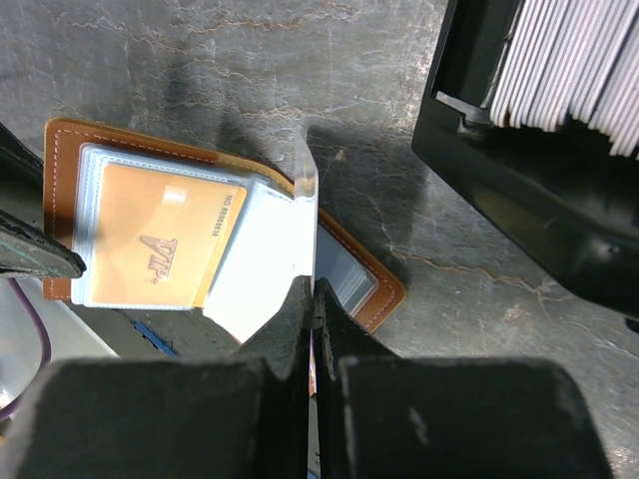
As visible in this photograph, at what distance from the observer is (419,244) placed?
0.477ft

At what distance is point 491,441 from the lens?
0.030 m

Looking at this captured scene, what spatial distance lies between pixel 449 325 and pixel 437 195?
0.052 meters

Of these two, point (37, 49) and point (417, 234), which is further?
point (37, 49)

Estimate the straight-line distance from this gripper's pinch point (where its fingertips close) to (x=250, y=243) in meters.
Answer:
0.043

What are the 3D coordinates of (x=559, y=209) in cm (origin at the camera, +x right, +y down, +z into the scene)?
(3.3, -0.4, 5.3)

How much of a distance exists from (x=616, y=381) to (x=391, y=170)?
101 millimetres

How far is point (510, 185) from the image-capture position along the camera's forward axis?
0.207 ft

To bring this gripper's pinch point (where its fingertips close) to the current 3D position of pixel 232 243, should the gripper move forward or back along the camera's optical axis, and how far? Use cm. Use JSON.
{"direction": "forward", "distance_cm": 3.0}

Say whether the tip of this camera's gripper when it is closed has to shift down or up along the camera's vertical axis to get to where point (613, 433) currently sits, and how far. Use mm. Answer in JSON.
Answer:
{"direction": "down", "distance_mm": 48}

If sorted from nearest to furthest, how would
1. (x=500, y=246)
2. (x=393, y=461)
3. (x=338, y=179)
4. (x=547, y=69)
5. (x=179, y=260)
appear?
1. (x=393, y=461)
2. (x=547, y=69)
3. (x=500, y=246)
4. (x=338, y=179)
5. (x=179, y=260)

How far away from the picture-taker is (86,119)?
23.3 centimetres

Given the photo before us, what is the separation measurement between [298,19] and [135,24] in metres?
0.094

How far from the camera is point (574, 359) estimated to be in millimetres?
130

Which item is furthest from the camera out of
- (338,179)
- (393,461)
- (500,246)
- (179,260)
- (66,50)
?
(66,50)

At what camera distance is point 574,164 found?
0.065 metres

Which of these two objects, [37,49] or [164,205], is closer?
[164,205]

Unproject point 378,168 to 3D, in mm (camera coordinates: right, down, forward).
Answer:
(22, -27, 143)

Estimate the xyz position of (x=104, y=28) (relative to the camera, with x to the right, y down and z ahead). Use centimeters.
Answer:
(-10.9, -10.8, 19.7)

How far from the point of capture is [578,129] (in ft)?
0.216

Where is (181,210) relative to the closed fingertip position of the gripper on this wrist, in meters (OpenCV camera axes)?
(-0.054, -0.030, 0.012)

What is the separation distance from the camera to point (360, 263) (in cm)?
15.5

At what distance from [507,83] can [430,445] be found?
0.194 feet

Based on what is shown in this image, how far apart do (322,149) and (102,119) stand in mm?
150

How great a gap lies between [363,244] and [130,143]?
0.317ft

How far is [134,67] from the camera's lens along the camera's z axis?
0.195 meters

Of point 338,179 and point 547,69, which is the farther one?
point 338,179
